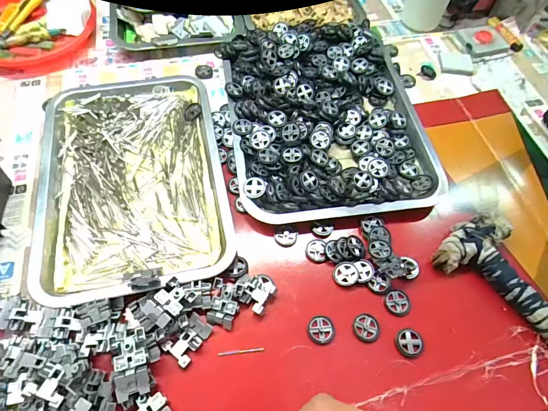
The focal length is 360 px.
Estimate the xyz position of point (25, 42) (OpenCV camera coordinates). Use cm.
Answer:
(-38.4, -25.1, 54.9)

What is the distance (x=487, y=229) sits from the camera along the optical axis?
397 millimetres

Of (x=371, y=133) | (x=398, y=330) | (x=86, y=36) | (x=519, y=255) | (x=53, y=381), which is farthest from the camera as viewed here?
(x=86, y=36)

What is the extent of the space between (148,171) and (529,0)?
2.204 ft

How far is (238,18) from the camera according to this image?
1.970 ft

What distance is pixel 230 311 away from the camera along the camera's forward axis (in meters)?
0.358

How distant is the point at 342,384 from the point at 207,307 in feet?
0.500

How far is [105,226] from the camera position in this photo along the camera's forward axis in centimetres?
41.1

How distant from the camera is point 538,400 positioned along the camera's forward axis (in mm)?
340

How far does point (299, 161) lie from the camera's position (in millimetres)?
448

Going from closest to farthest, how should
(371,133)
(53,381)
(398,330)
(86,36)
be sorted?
(53,381)
(398,330)
(371,133)
(86,36)

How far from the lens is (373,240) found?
41.2 centimetres

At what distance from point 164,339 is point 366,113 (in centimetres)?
39.3

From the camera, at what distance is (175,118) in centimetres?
49.7

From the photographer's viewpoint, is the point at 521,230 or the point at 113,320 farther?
the point at 521,230

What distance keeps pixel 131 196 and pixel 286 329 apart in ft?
0.798

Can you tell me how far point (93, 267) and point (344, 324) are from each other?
27.6 cm

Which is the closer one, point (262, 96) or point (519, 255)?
point (519, 255)

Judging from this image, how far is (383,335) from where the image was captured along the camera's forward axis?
1.207ft

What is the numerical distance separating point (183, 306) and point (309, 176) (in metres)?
0.209

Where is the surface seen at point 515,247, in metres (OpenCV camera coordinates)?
(0.284, 0.050, 0.419)

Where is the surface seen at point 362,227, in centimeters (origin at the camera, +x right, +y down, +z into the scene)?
(10.6, 2.6, 42.5)

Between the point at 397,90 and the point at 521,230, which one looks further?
the point at 397,90
